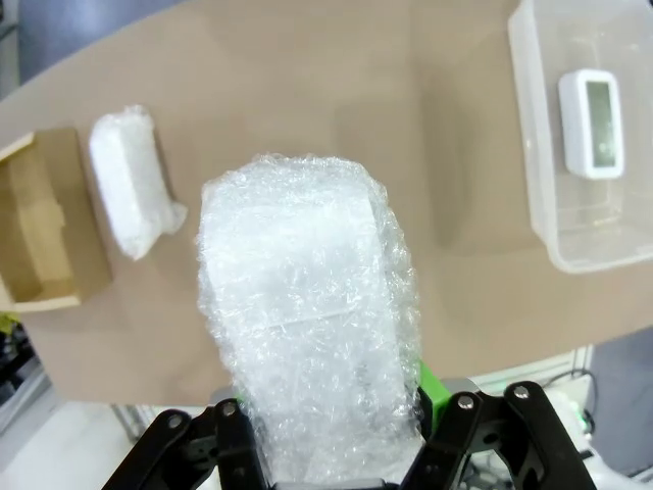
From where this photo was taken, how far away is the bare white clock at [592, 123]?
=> Around 348 mm.
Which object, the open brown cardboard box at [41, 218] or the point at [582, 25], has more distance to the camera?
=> The open brown cardboard box at [41, 218].
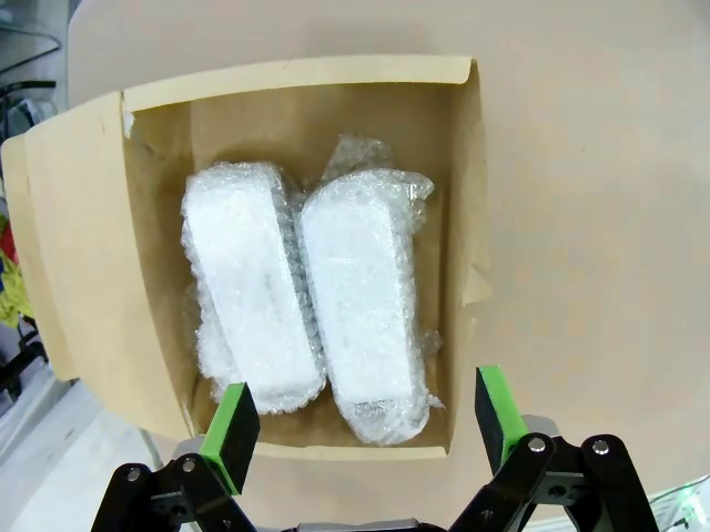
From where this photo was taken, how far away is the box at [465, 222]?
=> Around 212 mm.
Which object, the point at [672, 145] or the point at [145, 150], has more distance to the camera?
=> The point at [672, 145].
